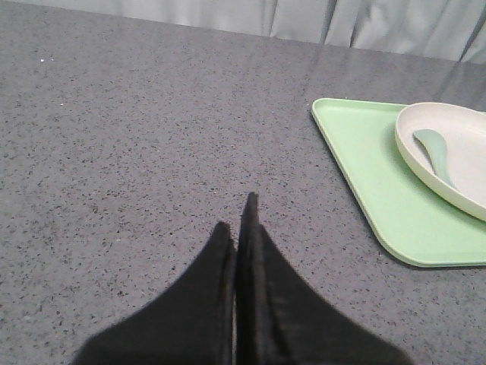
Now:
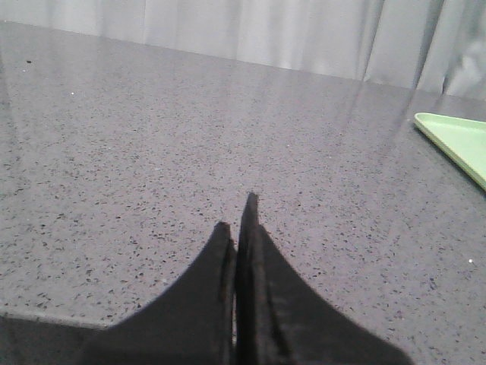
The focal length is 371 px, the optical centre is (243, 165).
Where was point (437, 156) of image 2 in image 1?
[328, 163]
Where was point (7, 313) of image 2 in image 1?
out of view
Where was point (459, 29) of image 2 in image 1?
out of view
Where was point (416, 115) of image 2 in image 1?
[314, 104]
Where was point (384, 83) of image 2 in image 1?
[292, 38]
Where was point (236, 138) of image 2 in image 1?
[106, 180]
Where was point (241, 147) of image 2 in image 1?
[110, 196]
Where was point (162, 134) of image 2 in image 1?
[8, 192]
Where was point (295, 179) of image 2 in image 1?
[169, 244]
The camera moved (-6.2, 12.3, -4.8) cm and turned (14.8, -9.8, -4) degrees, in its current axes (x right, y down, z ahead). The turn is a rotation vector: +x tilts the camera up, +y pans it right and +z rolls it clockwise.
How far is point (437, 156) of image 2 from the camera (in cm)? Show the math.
In image 1: (328, 163)
Lens distortion: small
Without the rotation = (328, 163) rotated by (-14.8, 9.8, 4) degrees = (399, 273)
Shift in y = 273 - 156 = 117 px
Pixels from centre = 273 - 165 = 108 px
Depth = (focal length * move down - pixels from centre * move ahead) / shift = (371 * 12.3 - 108 * (-4.8)) / 117 = (4563.3 - (-518.4)) / 117 = 5081.7 / 117 = 43.4 cm
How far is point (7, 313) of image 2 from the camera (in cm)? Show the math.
In image 1: out of view, so can't triangulate
Depth: about 16.9 cm
